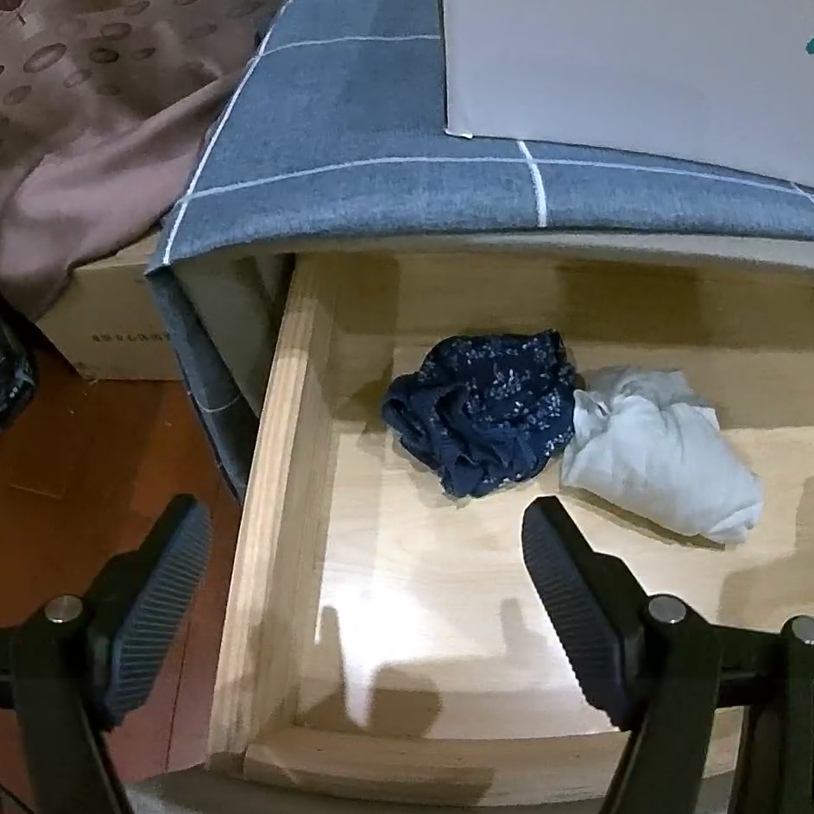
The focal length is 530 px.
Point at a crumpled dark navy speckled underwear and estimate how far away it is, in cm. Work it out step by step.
Position in the image: (482, 419)
Endpoints: (440, 341), (545, 466)
Apparent span = sqrt((545 - 440)**2 + (466 - 341)**2) = 163 px
Actual span ~ 8.2 cm
Depth = focal length * actual span / apparent span = 530 * 8.2 / 163 = 26.7 cm
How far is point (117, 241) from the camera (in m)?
0.506
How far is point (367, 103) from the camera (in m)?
0.211
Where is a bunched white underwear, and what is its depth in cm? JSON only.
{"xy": [664, 455], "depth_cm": 21.5}
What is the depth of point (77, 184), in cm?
52.3
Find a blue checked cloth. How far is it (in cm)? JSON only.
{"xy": [373, 122], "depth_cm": 20.2}
